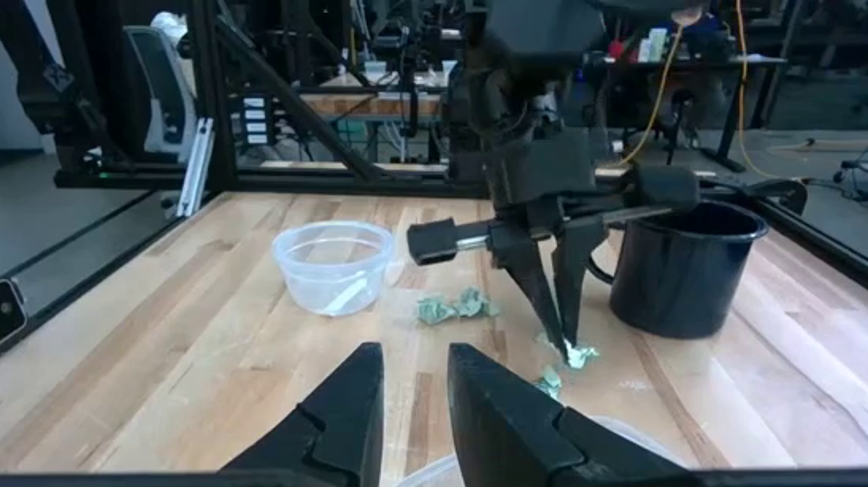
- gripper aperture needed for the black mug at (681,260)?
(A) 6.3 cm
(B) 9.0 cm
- B
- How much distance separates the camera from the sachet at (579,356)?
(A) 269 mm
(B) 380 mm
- B
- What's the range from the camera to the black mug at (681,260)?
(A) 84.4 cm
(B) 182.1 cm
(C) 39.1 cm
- C
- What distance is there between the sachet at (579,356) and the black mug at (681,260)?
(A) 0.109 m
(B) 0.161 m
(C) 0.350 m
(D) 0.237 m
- A
